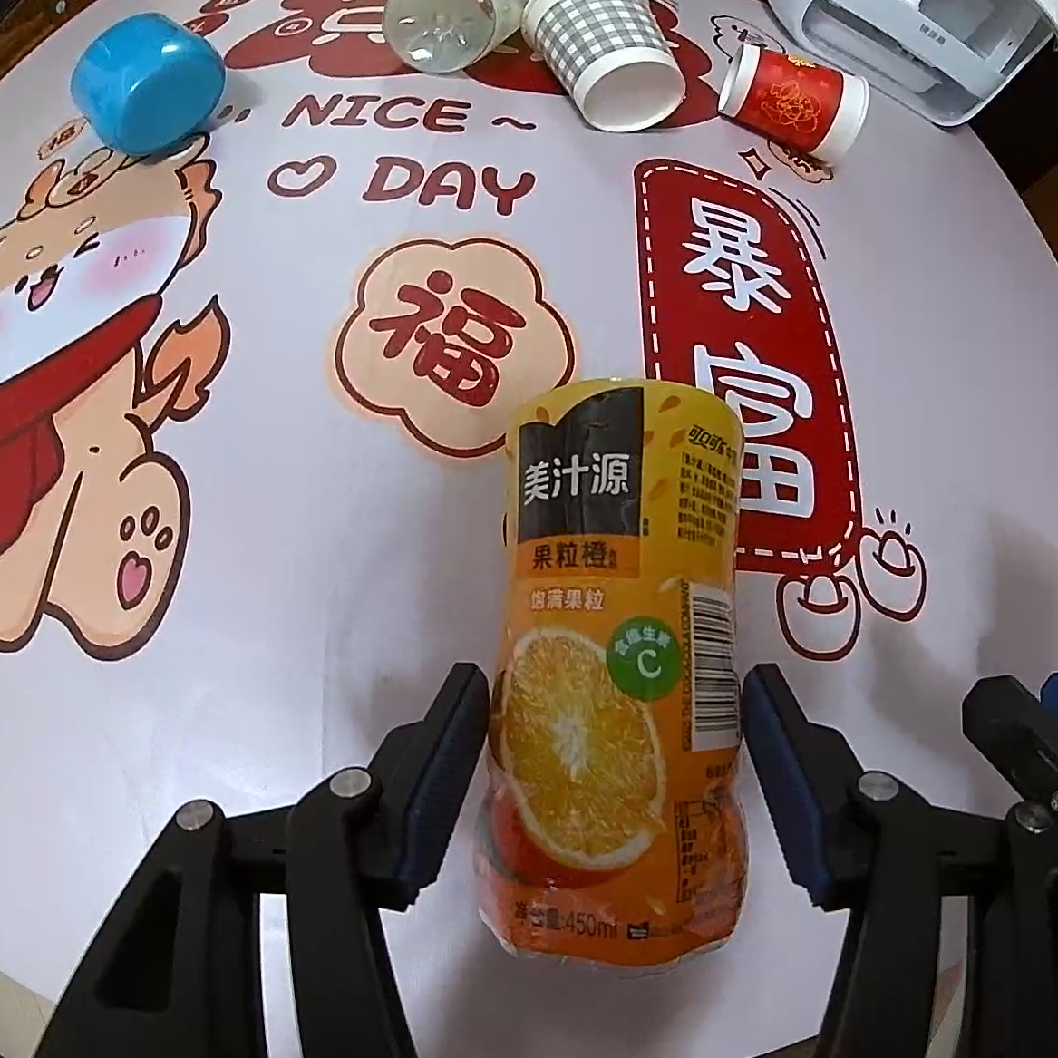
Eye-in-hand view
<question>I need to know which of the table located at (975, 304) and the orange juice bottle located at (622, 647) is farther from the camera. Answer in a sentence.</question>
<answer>Given the table located at (975, 304) and the orange juice bottle located at (622, 647), the farther one from the lens is the table.</answer>
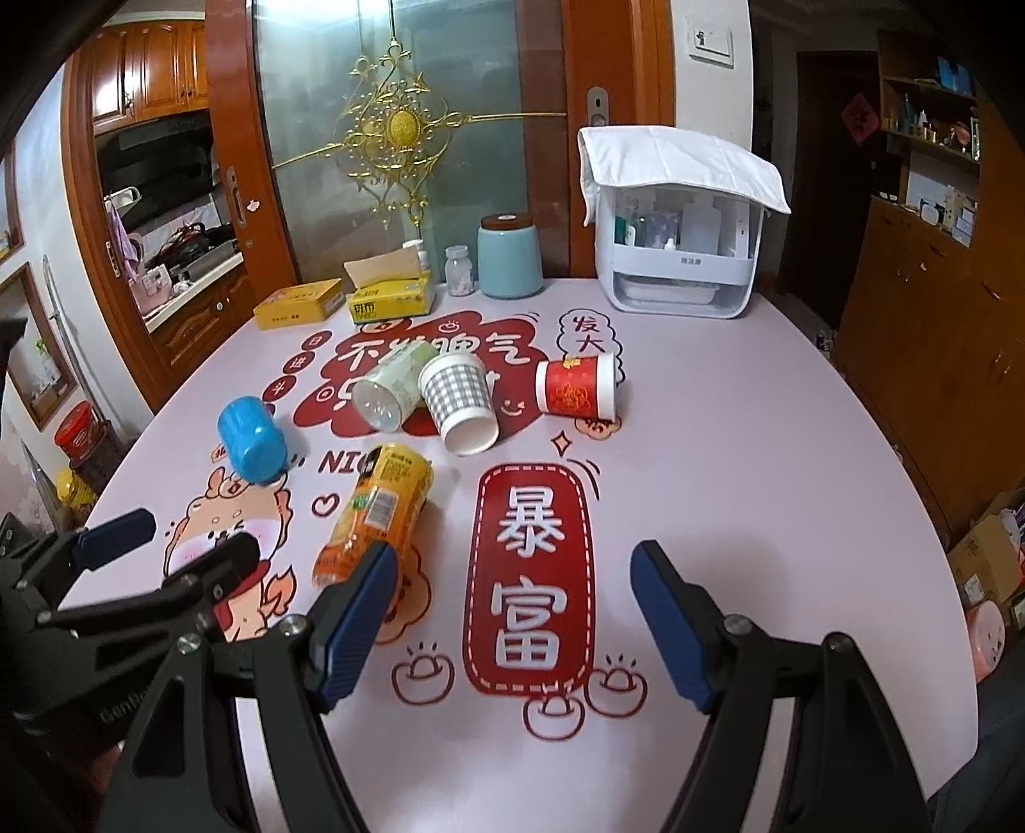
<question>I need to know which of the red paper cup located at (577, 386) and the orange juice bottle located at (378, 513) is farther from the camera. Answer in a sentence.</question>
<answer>Given the red paper cup located at (577, 386) and the orange juice bottle located at (378, 513), the farther one from the lens is the red paper cup.</answer>
